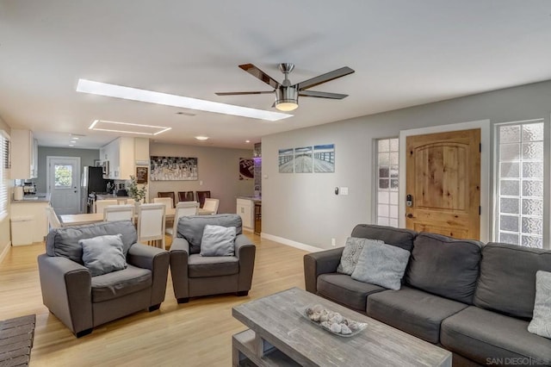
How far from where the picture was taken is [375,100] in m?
3.78

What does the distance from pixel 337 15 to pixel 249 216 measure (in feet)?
20.7

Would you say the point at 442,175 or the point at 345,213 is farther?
the point at 345,213

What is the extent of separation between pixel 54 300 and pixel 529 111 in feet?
16.2

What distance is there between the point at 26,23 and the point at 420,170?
4.12m

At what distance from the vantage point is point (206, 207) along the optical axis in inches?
257

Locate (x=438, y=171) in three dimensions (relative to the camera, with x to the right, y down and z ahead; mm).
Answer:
(2037, -156, 3830)

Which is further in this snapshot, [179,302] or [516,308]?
[179,302]

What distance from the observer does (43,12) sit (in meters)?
1.79

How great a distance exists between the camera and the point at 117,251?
10.3 feet

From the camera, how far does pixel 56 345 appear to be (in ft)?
8.27

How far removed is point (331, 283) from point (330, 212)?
8.39ft

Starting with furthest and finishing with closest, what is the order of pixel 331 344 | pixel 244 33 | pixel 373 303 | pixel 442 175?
pixel 442 175 → pixel 373 303 → pixel 244 33 → pixel 331 344

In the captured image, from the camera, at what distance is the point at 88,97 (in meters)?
3.62

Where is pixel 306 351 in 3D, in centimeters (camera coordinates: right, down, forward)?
(17, 90, 165)

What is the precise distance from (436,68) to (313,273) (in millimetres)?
2224

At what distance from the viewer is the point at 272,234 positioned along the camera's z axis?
22.2 ft

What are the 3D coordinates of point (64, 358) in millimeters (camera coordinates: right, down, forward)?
(-1618, 1341, 2348)

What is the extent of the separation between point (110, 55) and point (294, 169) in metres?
4.14

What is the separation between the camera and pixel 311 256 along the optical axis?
3.15 metres

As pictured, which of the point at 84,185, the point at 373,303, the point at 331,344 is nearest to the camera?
the point at 331,344

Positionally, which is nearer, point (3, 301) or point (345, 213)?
point (3, 301)

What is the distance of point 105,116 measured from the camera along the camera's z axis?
15.7 feet
